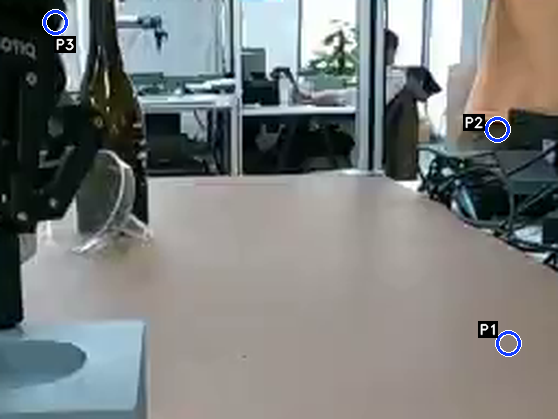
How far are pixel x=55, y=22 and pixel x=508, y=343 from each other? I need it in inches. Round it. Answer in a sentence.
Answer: They're about 15 in apart.
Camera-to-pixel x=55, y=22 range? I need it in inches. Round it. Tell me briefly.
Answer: 14 in or so.
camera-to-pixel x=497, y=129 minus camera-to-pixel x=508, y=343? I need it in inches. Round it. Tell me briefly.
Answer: Just about 61 in.
